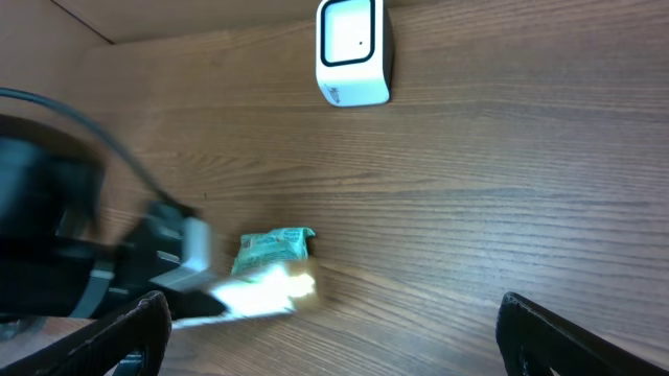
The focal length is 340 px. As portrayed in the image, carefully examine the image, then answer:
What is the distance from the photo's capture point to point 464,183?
14.87 inches

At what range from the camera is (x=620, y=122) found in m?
0.332

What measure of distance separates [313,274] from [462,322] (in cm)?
16.1

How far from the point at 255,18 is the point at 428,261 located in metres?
0.513

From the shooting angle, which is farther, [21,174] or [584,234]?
[584,234]

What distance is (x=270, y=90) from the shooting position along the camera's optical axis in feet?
1.802

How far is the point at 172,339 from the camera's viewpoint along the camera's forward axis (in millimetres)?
481

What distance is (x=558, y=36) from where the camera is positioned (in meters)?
0.382

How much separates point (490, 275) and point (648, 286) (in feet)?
0.402

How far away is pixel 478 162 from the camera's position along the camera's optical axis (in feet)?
1.240

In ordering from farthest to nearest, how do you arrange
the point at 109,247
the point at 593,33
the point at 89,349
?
the point at 593,33
the point at 109,247
the point at 89,349

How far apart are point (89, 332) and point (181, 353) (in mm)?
475

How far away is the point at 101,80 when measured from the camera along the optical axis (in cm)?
79.5

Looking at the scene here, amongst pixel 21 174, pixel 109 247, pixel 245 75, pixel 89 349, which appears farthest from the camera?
pixel 245 75

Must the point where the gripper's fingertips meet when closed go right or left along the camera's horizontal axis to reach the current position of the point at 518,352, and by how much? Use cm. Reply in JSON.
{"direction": "right", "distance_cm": 4.7}

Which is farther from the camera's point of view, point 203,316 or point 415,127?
point 415,127

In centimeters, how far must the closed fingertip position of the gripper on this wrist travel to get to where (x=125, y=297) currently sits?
23.4

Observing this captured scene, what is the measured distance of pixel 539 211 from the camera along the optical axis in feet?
1.111

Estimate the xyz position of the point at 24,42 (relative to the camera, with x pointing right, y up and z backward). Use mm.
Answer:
(-729, 343, -800)

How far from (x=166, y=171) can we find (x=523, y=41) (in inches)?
22.57

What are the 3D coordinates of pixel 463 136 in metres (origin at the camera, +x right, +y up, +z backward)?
(0.154, 0.058, -0.394)

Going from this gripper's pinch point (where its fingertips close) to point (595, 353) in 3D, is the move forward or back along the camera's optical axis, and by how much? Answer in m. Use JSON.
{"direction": "back", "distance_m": 0.034}

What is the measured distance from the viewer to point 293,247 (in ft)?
1.333

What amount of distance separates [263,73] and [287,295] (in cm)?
37.6

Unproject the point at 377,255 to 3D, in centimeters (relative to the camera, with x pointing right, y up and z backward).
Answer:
(5.4, -8.0, -39.4)

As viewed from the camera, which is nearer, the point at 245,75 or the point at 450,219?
the point at 450,219

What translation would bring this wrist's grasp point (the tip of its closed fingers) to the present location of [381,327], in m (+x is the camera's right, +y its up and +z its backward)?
(0.054, -0.119, -0.274)
